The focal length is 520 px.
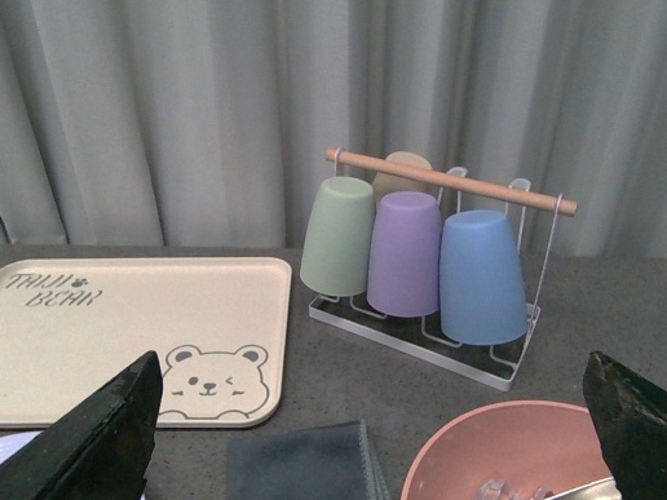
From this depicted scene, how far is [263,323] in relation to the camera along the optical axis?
57.6cm

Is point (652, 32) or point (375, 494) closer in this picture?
point (375, 494)

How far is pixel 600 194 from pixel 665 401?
67.0 centimetres

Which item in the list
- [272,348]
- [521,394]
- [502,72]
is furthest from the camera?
[502,72]

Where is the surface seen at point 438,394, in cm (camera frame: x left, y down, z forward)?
(-9.9, 13.7, 48.8)

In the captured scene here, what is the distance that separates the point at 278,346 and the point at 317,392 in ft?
0.240

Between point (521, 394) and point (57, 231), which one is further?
point (57, 231)

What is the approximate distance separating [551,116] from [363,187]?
0.316 meters

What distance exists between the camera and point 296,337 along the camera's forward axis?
22.01 inches

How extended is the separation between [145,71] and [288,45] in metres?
0.178

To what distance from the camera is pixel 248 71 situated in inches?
24.01

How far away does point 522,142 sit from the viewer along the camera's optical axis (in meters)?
0.655

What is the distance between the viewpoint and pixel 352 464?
409mm

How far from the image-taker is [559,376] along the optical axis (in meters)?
0.510

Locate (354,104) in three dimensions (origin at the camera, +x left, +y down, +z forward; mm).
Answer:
(-26, -180, 634)

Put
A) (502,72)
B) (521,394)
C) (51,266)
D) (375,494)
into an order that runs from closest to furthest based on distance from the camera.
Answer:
(375,494) → (521,394) → (502,72) → (51,266)

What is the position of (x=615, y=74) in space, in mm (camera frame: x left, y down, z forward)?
(-336, -210, 617)

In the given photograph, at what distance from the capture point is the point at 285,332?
55.5 cm

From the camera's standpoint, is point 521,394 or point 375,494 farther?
point 521,394

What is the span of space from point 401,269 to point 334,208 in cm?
8.7

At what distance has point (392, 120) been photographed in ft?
2.211

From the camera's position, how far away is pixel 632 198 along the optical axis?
2.300 ft

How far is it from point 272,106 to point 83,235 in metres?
0.339
